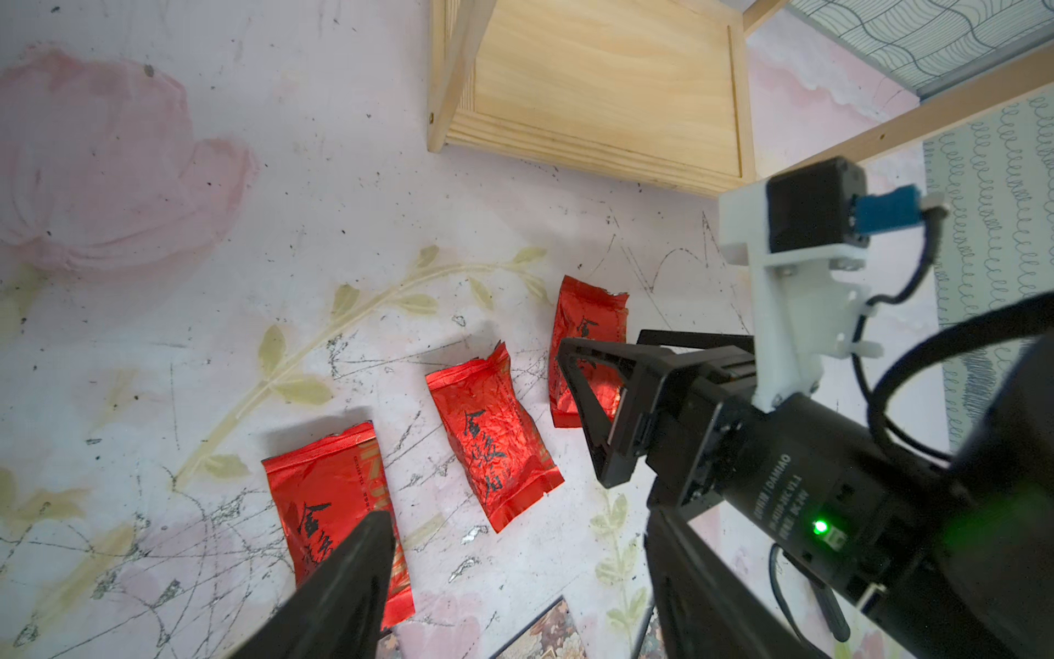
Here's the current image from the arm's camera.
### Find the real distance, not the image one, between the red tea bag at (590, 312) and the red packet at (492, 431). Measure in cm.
Around 10.4 cm.

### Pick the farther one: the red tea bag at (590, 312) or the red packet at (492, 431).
The red tea bag, I'd say.

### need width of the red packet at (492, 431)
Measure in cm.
Somewhere near 4.9 cm.

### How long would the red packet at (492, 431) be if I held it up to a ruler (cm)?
Best guess, 9.4 cm.

